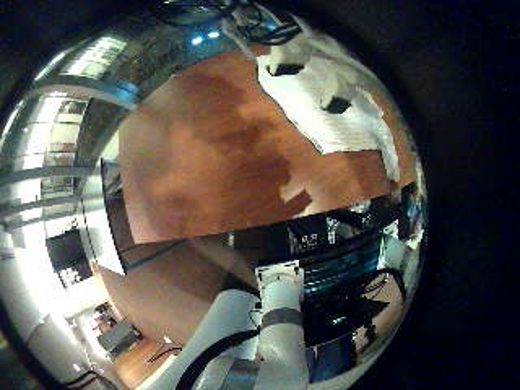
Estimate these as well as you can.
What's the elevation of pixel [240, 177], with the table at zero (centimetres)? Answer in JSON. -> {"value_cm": 0.0}
